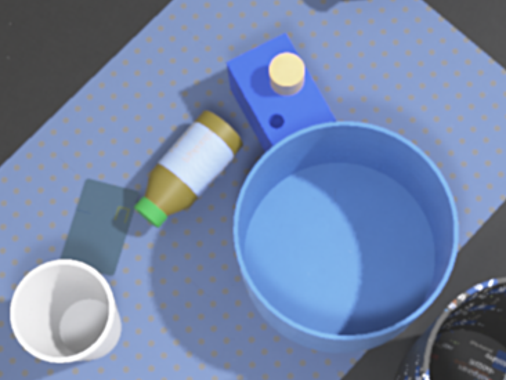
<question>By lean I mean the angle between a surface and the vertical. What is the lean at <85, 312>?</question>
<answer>~90°</answer>
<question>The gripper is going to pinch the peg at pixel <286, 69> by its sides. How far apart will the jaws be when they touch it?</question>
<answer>~0.03m</answer>
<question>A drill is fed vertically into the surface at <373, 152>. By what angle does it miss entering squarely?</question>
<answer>~90°</answer>
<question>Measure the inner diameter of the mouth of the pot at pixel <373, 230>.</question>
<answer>~0.18m</answer>
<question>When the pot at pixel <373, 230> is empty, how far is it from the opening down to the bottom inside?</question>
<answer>~0.10m</answer>
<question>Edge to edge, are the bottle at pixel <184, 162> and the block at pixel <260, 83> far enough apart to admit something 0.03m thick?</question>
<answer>Nope</answer>
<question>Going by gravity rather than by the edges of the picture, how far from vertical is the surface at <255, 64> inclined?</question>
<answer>~90°</answer>
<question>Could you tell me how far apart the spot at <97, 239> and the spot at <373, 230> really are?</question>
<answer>~0.26m</answer>
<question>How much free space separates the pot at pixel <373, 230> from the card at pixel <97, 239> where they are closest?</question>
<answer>~0.11m</answer>
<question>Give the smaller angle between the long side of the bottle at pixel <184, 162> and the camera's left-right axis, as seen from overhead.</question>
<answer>~50°</answer>
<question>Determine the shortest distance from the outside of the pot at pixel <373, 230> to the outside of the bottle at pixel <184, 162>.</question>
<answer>~0.04m</answer>
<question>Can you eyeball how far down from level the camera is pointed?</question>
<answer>~74°</answer>
